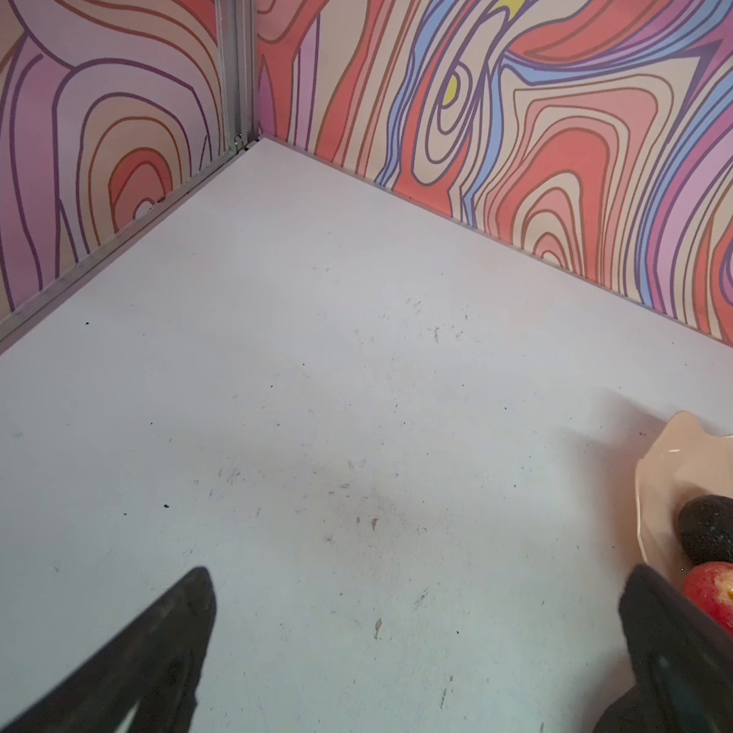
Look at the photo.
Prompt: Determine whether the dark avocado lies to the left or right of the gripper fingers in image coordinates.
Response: Right.

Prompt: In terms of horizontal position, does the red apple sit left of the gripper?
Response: No.

